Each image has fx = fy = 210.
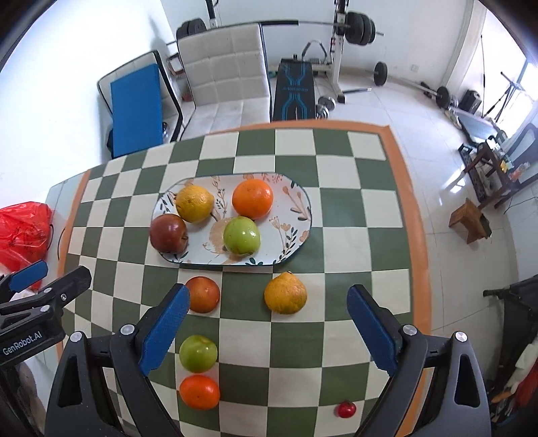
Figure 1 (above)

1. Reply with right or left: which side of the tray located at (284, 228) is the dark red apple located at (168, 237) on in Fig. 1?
left
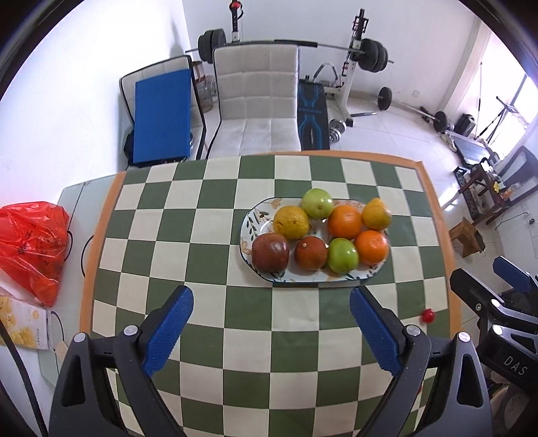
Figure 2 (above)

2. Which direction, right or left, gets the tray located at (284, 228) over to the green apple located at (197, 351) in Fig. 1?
left
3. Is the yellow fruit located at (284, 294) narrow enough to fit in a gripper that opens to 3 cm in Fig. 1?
no
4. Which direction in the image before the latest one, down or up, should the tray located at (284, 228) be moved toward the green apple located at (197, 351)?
down
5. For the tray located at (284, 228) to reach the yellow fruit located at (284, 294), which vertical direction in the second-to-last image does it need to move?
down
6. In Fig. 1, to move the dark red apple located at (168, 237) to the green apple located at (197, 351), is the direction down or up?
down
